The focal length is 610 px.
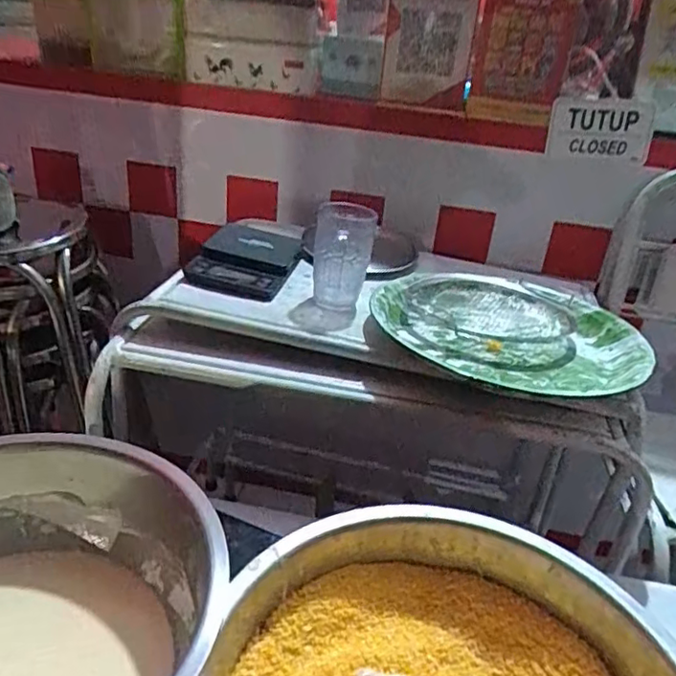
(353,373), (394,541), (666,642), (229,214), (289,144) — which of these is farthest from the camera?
(229,214)

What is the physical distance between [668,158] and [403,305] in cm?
52.2

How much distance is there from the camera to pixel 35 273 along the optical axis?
0.938 meters

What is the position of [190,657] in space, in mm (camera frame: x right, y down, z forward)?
(-99, 215, 407)

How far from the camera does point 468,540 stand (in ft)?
1.812

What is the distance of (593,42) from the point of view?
0.988 meters

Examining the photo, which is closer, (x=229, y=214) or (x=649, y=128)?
(x=649, y=128)

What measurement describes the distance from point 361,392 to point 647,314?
61.8 cm

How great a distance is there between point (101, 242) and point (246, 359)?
2.333ft

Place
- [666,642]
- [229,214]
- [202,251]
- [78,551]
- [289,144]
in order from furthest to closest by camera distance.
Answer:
[229,214], [289,144], [202,251], [78,551], [666,642]

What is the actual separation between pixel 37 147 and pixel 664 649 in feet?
4.607

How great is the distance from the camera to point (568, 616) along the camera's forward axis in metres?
0.514

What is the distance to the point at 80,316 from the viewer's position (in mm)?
1039

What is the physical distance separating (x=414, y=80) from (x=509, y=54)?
158 mm

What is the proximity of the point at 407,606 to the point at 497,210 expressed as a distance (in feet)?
2.402

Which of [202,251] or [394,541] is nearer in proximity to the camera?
[394,541]

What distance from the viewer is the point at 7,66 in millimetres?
1285

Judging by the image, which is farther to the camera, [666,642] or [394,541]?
[394,541]

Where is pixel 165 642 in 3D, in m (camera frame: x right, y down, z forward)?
(-0.160, 0.282, 0.561)

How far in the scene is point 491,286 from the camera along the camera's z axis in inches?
35.08

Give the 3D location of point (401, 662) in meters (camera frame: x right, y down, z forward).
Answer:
(0.052, 0.265, 0.496)

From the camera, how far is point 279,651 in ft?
1.590

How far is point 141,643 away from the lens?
0.568 m
